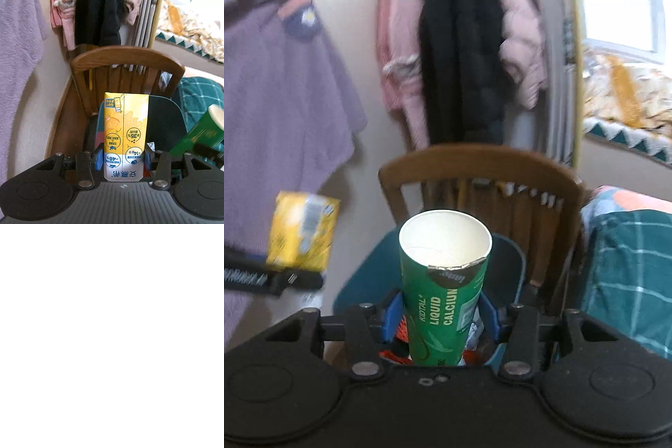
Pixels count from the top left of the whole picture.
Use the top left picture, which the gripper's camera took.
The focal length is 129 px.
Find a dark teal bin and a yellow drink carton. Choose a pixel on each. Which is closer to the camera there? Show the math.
Dark teal bin: pixel (164, 124), depth ≈ 39.0 cm
Yellow drink carton: pixel (125, 136), depth ≈ 10.9 cm
Depths: 10.9 < 39.0
Answer: yellow drink carton
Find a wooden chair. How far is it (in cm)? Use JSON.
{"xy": [126, 58], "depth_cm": 43.9}
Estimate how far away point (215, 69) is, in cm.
139.8
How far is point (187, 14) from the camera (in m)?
1.06
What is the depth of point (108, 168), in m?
0.11
